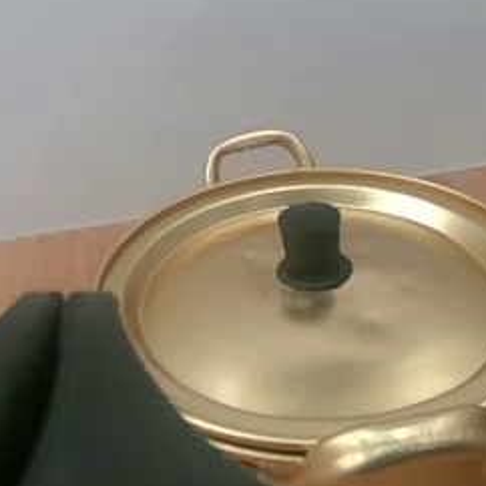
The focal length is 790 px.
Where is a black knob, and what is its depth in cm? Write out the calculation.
Location: (310, 244)
Edges: (315, 201), (315, 292)
Size in the image = 292 - 201 = 91 px
Actual size: about 3.3 cm
Depth = focal length * actual size / size in the image = 790 * 3.3 / 91 = 28.6 cm
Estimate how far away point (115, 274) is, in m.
0.322
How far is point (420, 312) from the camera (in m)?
0.270
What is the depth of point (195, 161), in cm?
50.1
